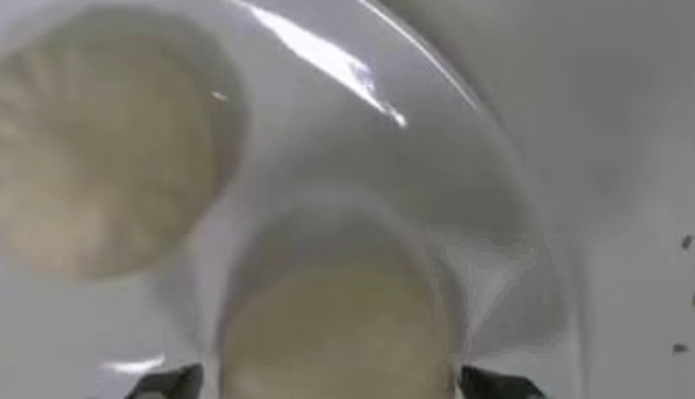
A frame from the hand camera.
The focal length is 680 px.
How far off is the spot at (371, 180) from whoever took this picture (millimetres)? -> about 236 millimetres
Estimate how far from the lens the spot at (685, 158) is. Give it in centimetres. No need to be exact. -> about 26 centimetres
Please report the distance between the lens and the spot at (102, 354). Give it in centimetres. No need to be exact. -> about 23 centimetres
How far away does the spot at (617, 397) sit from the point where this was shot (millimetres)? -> about 261 millimetres
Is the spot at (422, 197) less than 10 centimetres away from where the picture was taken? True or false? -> false
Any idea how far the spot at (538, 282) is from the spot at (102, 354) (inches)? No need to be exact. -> about 6 inches
